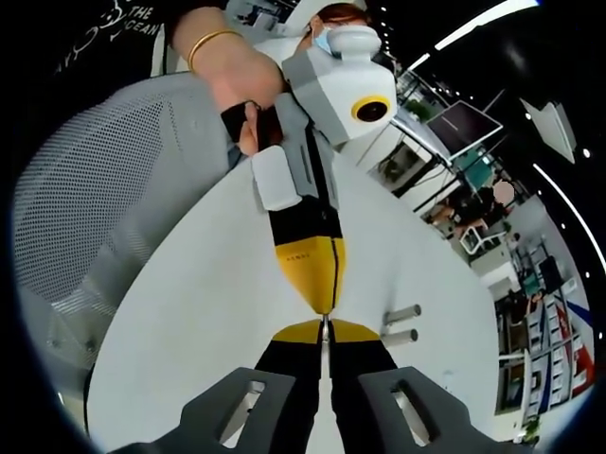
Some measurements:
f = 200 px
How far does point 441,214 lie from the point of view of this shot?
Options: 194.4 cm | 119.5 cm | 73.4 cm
194.4 cm
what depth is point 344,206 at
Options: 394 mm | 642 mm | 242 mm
394 mm
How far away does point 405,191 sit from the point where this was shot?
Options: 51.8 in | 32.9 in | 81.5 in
32.9 in
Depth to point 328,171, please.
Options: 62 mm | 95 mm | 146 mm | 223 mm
146 mm
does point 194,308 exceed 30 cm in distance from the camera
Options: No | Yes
No
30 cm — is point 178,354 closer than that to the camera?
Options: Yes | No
Yes
